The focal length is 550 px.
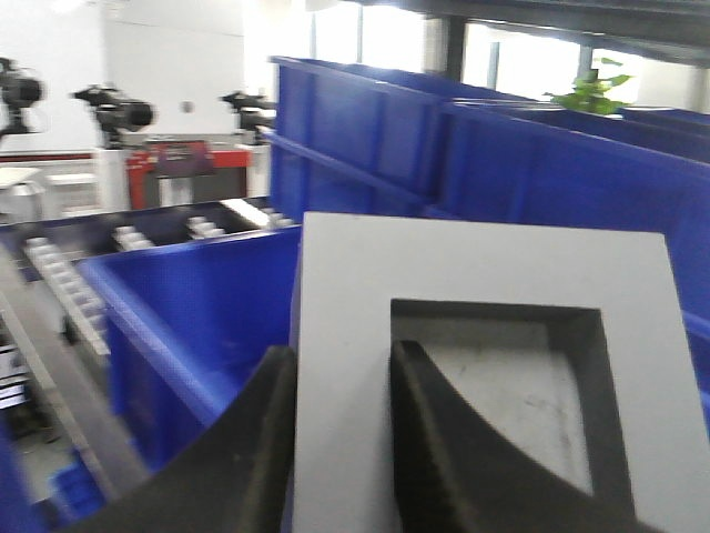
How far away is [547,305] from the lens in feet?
0.39

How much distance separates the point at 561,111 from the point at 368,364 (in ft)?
3.14

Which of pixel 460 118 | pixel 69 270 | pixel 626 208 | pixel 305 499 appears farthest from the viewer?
pixel 69 270

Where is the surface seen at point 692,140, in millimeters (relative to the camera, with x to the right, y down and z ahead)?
(534, -158, 848)

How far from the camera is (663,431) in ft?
0.36

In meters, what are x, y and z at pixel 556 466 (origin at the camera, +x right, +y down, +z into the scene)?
(0.043, 0.046, 0.112)

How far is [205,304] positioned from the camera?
0.61 metres

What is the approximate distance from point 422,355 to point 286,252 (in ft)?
1.86

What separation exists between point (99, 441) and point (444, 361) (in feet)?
1.57

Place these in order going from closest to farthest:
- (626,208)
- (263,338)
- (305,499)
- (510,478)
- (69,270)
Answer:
(510,478) → (305,499) → (626,208) → (263,338) → (69,270)

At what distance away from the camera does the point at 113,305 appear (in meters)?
0.47

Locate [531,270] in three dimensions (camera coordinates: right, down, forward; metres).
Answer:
(0.041, 0.006, 0.122)

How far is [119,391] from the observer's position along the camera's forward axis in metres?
0.51

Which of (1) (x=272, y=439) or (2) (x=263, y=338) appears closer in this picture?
(1) (x=272, y=439)

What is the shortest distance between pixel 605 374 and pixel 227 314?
560 mm

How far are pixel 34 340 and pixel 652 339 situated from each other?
649mm

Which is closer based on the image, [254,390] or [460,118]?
[254,390]

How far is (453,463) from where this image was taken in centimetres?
7.2

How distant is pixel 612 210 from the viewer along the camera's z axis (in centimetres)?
63.5

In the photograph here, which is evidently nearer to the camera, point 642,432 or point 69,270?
point 642,432

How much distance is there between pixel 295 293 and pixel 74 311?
0.74 meters

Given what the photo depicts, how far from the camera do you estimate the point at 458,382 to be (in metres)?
0.12

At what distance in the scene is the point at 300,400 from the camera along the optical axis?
0.10m
